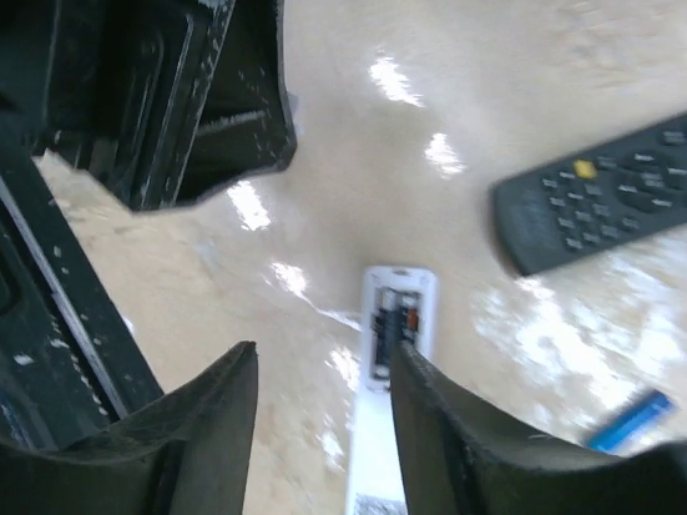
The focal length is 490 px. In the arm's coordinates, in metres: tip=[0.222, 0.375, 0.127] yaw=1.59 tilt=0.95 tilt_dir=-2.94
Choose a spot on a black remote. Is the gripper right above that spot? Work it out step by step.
Black remote: at (646, 182)
Spot straight below the gripper: (373, 339)
Offset right in the image ≈ 0.120 m
Offset up in the image ≈ 0.069 m
Image right, in the arm's axes = (cos(yaw), sin(yaw)) = (cos(1.59), sin(1.59)) = (-0.019, 1.000)
Image up, in the arm's axes = (-sin(yaw), cos(yaw)) = (-1.000, -0.019)
Move = offset right × image right + offset up × image up = 0.120 × (-0.019, 1.000) + 0.069 × (-1.000, -0.019) = (-0.071, 0.119) m
Goal = tip + move = (0.222, 0.375) + (-0.071, 0.119) = (0.151, 0.494) m
Length of the move = √((-0.071)² + 0.119²) = 0.139 m
Lined up (within 0.02 m)? 0.139 ≥ 0.02, so no
